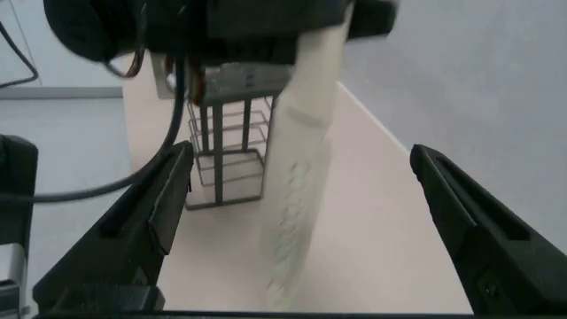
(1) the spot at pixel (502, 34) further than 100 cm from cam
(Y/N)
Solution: N
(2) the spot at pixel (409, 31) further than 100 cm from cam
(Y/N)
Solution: N
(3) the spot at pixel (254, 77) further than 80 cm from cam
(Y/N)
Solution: N
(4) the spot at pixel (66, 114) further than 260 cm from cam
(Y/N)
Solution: N
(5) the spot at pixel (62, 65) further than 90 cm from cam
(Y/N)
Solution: Y
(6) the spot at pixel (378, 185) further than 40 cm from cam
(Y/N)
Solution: Y
